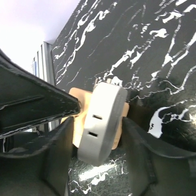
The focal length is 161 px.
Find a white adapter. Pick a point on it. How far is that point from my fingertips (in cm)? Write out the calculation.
Where the fingertips would meet: pixel (97, 120), depth ~ 14.9 cm
White adapter: pixel (101, 114), depth ~ 11.6 cm
Forward = object depth - fingertip depth = 11.6 - 14.9 = -3.3 cm
Right of the fingertips ~ 0.4 cm
Down from the fingertips ~ -0.8 cm
Distance = sqrt(forward**2 + right**2 + down**2) = sqrt((-3.3)**2 + 0.4**2 + (-0.8)**2) = 3.4 cm
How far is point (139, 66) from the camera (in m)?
0.191
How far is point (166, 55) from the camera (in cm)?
16.6
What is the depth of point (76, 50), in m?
0.316
